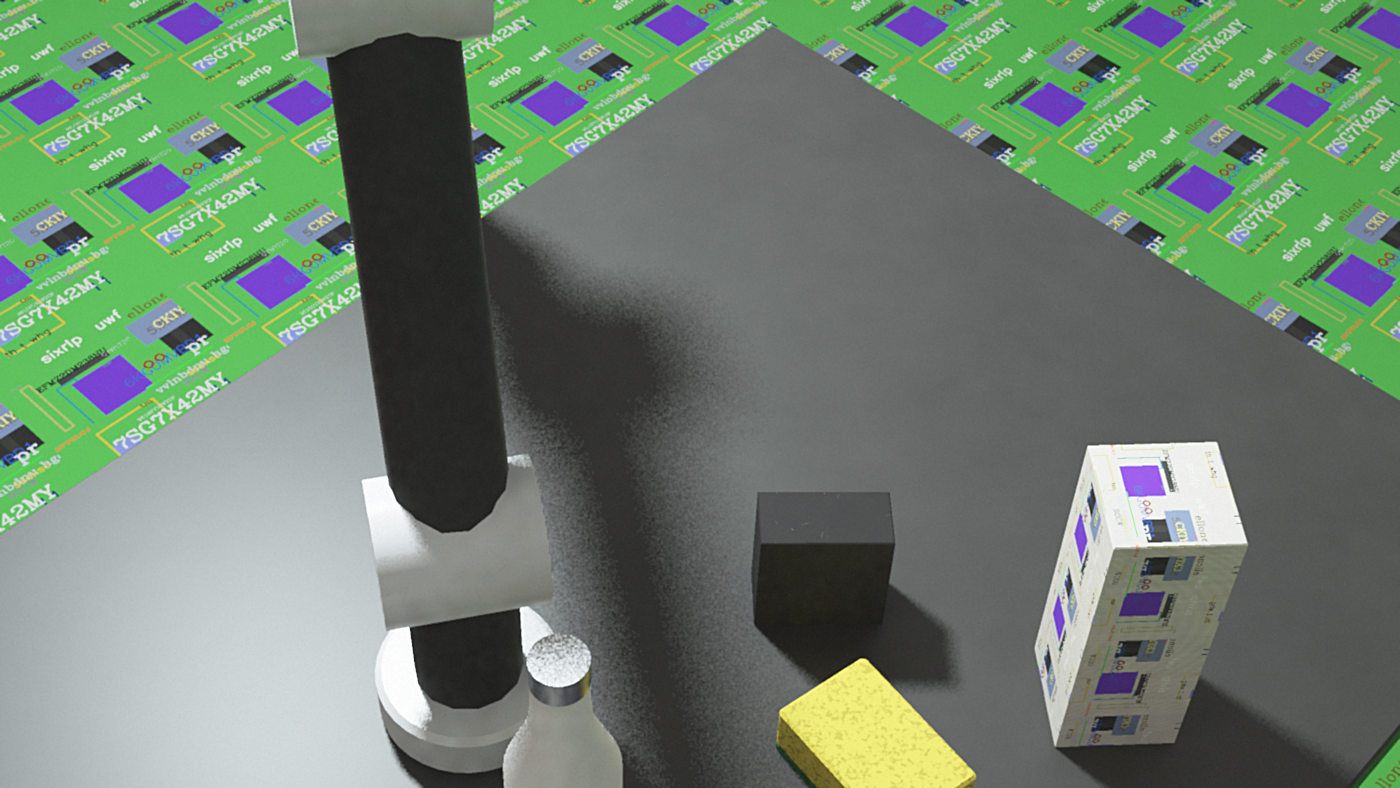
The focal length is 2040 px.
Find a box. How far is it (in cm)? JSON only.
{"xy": [821, 558], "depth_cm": 120.8}
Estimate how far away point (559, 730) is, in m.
0.98
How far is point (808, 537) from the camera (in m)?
1.20
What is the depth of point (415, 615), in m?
1.08
